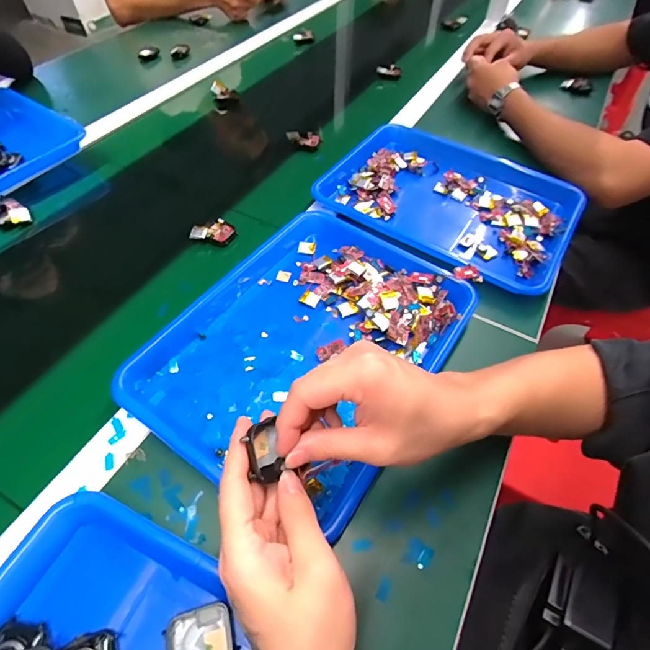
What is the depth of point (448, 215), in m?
0.570
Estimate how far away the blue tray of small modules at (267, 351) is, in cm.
42.3
